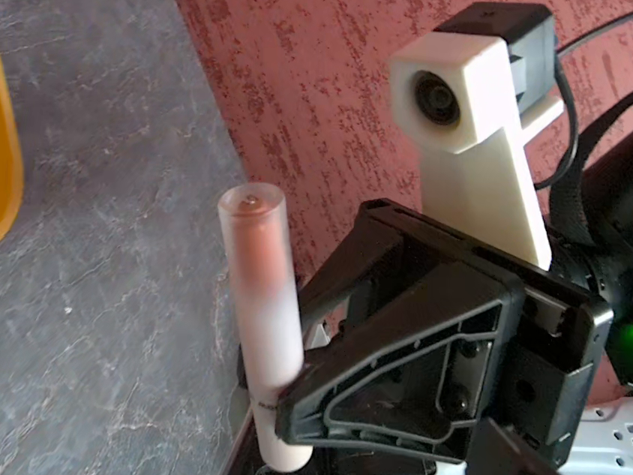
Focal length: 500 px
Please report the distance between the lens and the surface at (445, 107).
About 17.5cm

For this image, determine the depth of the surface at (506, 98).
About 16.7cm

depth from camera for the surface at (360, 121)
About 70.6cm

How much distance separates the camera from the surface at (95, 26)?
About 43.7cm

